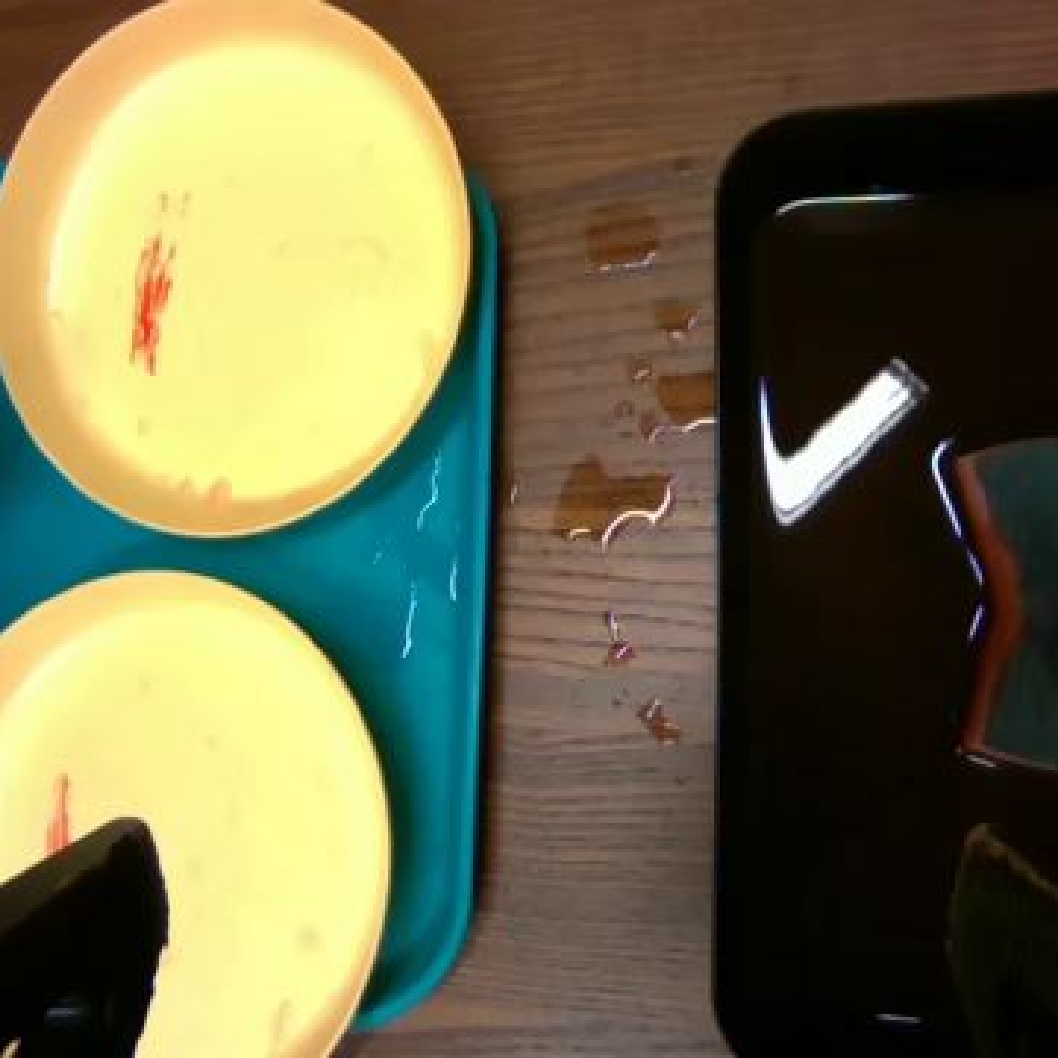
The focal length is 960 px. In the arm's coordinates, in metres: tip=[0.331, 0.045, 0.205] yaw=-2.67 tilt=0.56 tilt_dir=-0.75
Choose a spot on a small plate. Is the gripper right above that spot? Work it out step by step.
Small plate: at (154, 706)
Spot straight below the gripper: (696, 695)
Gap right in the picture ~ -0.190 m
Gap up in the picture ~ -0.007 m
Picture right, in the arm's axes = (cos(yaw), sin(yaw)) = (cos(-2.67), sin(-2.67)) = (-0.891, -0.454)
Picture up, in the arm's axes = (-sin(yaw), cos(yaw)) = (0.454, -0.891)
Move = gap right * picture right + gap up * picture up = -0.190 * (-0.891, -0.454) + (-0.007) * (0.454, -0.891) = (0.166, 0.092) m
New position = tip + move = (0.331, 0.045) + (0.166, 0.092) = (0.497, 0.137) m
Length of the move = sqrt(0.166**2 + 0.092**2) = 0.190 m
Lined up (within 0.02 m)? 0.190 >= 0.02, so no
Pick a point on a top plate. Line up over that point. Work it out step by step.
Top plate: at (230, 245)
Spot straight below the gripper: (696, 695)
Gap right in the picture ~ -0.165 m
Gap up in the picture ~ 0.157 m
Picture right, in the arm's axes = (cos(yaw), sin(yaw)) = (cos(-2.67), sin(-2.67)) = (-0.891, -0.454)
Picture up, in the arm's axes = (-sin(yaw), cos(yaw)) = (0.454, -0.891)
Move = gap right * picture right + gap up * picture up = -0.165 * (-0.891, -0.454) + 0.157 * (0.454, -0.891) = (0.218, -0.065) m
New position = tip + move = (0.331, 0.045) + (0.218, -0.065) = (0.549, -0.020) m
Length of the move = sqrt(0.218**2 + (-0.065)**2) = 0.227 m
Already lined up (within 0.02 m)? 0.227 >= 0.02, so no
